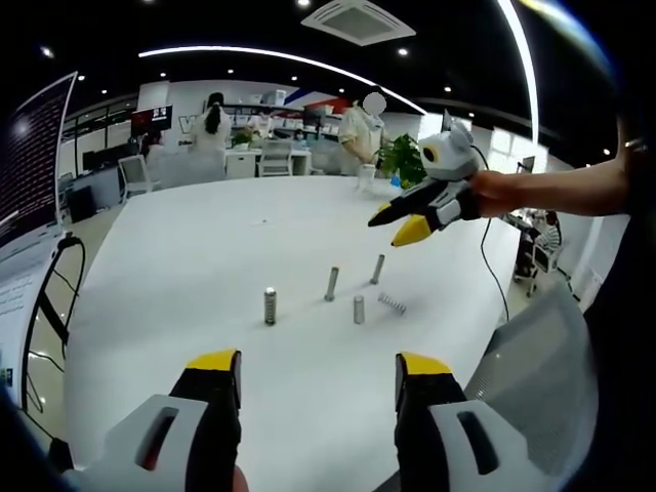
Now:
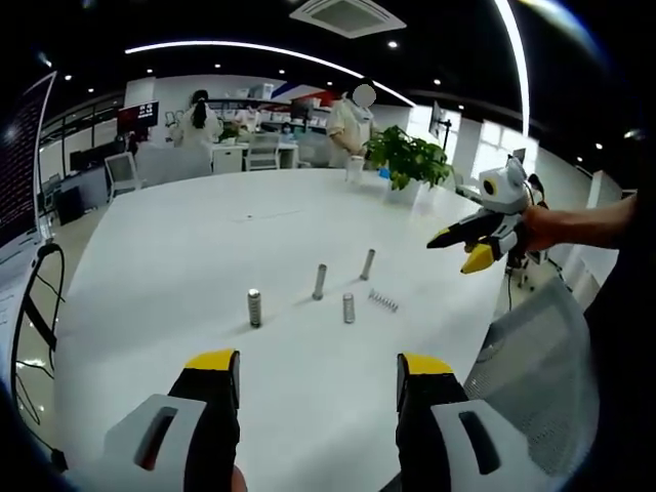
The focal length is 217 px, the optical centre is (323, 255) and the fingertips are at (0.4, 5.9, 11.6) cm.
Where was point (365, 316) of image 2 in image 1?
[374, 318]
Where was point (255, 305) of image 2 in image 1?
[271, 304]
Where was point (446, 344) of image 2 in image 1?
[450, 347]
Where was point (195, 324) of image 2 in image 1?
[209, 320]
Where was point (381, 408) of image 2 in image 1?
[381, 408]
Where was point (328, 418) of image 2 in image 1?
[332, 418]
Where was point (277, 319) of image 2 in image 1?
[290, 318]
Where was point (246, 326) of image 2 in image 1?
[260, 323]
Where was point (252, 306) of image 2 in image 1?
[268, 304]
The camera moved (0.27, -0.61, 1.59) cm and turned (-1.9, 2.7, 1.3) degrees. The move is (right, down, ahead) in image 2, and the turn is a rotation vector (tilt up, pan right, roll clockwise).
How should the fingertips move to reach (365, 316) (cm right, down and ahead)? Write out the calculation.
Match in image 1: (374, 318)
Lens distortion: small
Corrected for the turn = (374, 318) rotated by (1.9, -2.7, -1.3) degrees = (364, 309)
Disparity in y = 309 - 316 = -7 px, too small to triangulate
Depth by eye: about 30.9 cm
Right of the camera: about 6.3 cm
Down from the camera: about 9.1 cm
From the fingertips = (right, down, depth) - fingertips = (6.3, 9.1, 30.9) - (0.4, 5.9, 11.6) = (5.9, 3.2, 19.3) cm
Is that point where the fingertips would close? no
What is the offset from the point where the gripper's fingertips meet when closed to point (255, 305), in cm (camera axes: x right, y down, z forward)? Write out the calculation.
Match in image 1: (271, 304)
Lens distortion: small
Corrected for the turn = (271, 304) rotated by (1.9, -2.7, -1.3) degrees = (262, 298)
Disparity in x = 262 - 255 = 7 px, too small to triangulate
Depth by eye: about 24.2 cm
Right of the camera: about -8.0 cm
Down from the camera: about 6.0 cm
From the fingertips = (right, down, depth) - fingertips = (-8.0, 6.0, 24.2) - (0.4, 5.9, 11.6) = (-8.4, 0.1, 12.6) cm
Is that point where the fingertips would close? no
